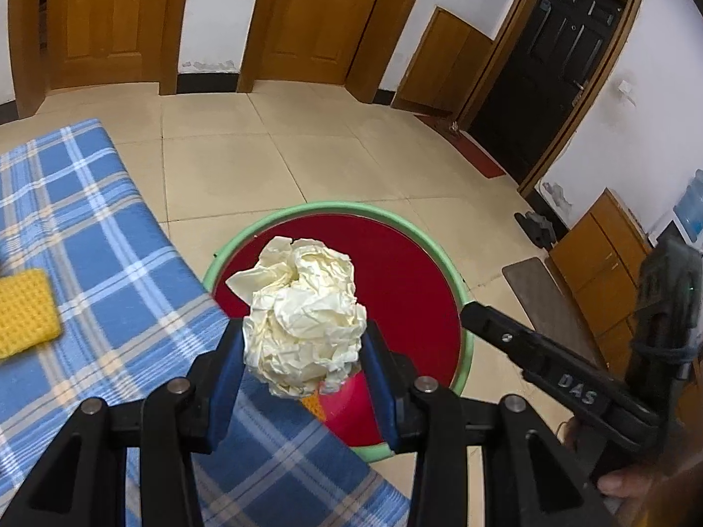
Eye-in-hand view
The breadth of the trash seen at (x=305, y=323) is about 43 mm.
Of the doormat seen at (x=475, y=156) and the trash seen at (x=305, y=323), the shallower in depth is the trash.
